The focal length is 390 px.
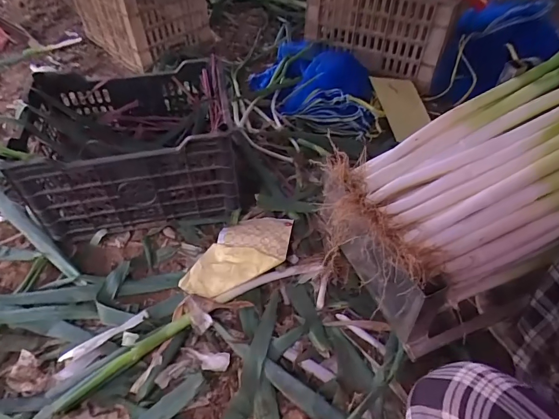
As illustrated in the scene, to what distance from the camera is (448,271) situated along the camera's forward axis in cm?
54.6

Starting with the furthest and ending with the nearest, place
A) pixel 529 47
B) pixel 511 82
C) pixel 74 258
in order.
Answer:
1. pixel 529 47
2. pixel 74 258
3. pixel 511 82

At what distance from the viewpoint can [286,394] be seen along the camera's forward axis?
0.685m

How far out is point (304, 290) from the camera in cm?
85.2

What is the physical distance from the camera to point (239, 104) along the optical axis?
4.261 feet

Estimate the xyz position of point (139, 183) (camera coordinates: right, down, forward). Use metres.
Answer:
(-0.308, -0.057, 0.856)

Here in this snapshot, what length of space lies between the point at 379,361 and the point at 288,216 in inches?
15.00

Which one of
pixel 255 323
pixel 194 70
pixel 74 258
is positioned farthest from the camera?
pixel 194 70

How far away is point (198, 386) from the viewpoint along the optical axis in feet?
2.289

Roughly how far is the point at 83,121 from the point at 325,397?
896mm

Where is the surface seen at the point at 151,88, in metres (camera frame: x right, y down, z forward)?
(-0.338, -0.320, 1.023)

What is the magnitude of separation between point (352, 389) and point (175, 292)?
0.411 meters

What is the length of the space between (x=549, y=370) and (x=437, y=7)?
1062 mm

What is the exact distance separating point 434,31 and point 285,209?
815 millimetres

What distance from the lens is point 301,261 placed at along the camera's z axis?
34.51 inches

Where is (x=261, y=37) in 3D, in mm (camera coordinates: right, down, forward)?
(-74, -698, 1577)

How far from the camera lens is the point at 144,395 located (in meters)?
0.698

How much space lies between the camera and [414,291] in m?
0.510

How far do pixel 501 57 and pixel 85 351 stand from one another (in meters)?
1.581

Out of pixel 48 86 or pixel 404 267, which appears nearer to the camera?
pixel 404 267

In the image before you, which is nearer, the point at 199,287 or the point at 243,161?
the point at 199,287

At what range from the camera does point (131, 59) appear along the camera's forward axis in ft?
4.840

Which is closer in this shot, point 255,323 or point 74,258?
point 255,323
